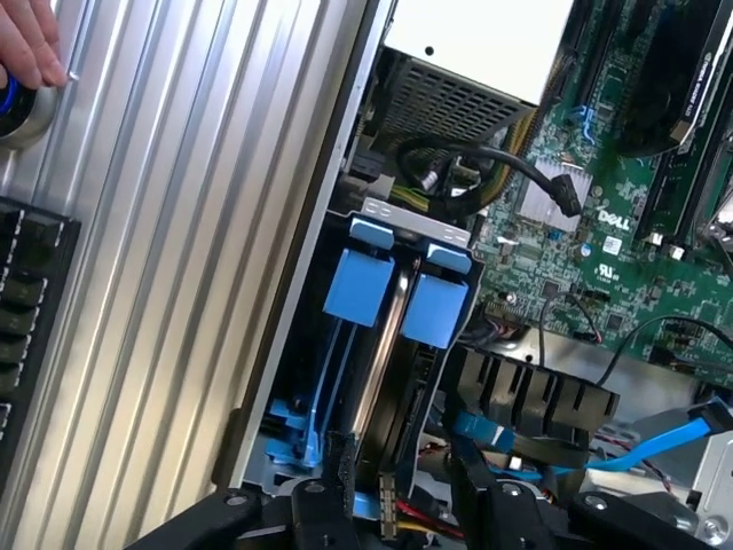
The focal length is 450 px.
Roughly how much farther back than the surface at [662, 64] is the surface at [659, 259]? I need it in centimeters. 5.4 cm.
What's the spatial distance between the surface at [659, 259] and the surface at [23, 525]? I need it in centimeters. 50.8 cm.
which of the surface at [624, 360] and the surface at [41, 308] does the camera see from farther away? The surface at [624, 360].
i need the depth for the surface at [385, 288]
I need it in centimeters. 17.7 cm.
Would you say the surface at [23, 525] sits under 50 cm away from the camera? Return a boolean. True
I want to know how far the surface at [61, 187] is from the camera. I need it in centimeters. 30.6 cm.
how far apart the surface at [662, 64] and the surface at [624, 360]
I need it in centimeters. 21.5 cm.
